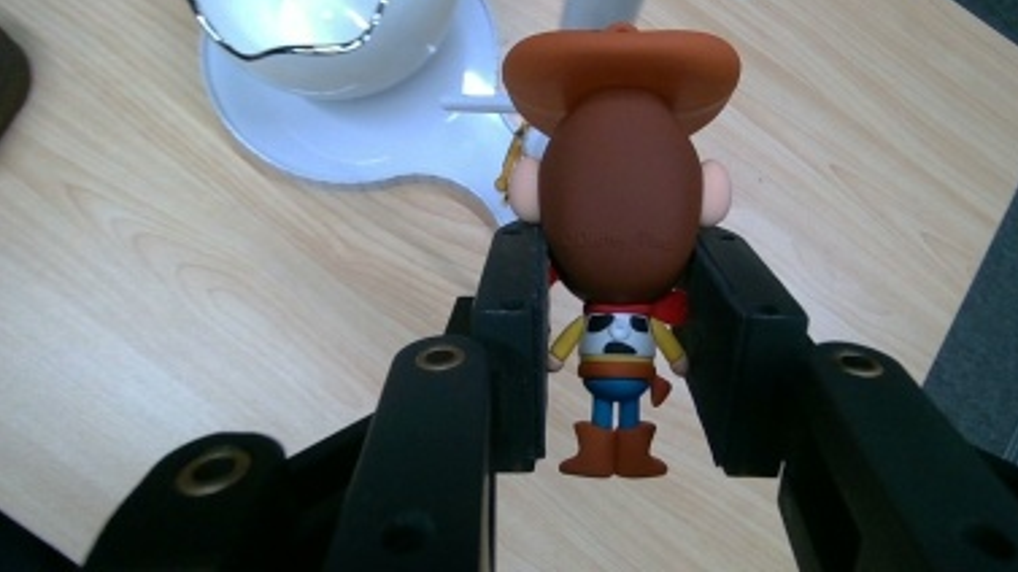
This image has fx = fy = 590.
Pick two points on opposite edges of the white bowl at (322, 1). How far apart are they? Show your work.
Actual size ≈ 12.2 cm
Opposite edges: (195, 12), (452, 12)
Apparent size = 452 - 195 = 257 px
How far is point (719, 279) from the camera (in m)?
0.086
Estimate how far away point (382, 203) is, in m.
0.342
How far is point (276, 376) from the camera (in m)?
0.316
